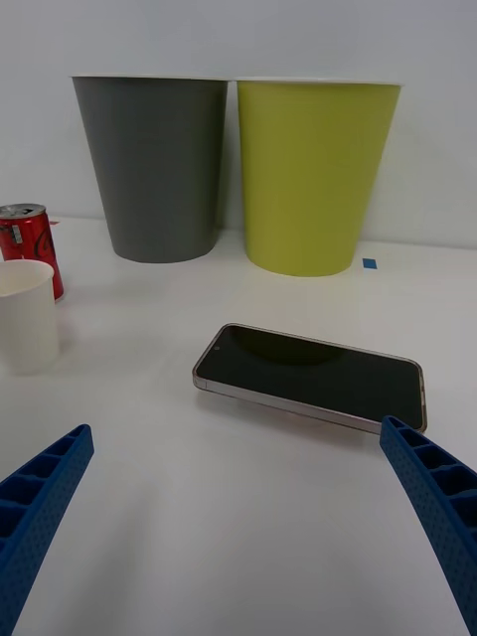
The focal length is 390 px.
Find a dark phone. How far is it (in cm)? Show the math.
Location: (310, 376)
Opposite edges: (201, 356), (425, 403)
Size in the image = √((425 - 201)² + (403 - 356)²) = 229 px
Physical size ≈ 16.3 cm
Distance from the camera = focal length × physical size / size in the image = 390 × 16.3 / 229 = 27.8 cm
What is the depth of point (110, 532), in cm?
22.0
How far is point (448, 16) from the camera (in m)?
0.491
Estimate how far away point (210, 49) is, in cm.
55.3
